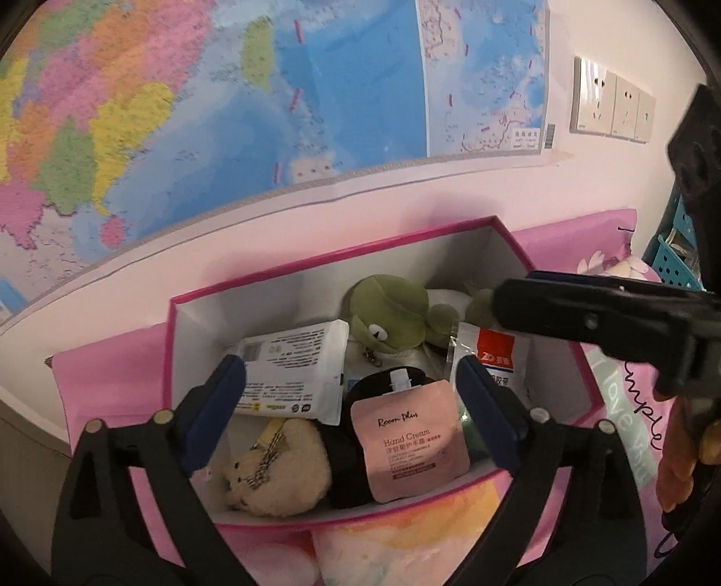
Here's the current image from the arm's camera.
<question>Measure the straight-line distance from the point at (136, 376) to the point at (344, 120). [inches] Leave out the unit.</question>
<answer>14</answer>
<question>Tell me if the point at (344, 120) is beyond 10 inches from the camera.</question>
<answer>no</answer>
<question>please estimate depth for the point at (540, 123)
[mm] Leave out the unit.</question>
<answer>183</answer>
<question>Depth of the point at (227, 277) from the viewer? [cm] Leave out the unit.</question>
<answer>24</answer>
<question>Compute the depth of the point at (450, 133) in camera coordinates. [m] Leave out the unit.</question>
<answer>0.19</answer>
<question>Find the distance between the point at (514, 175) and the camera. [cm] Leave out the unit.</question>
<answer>22</answer>
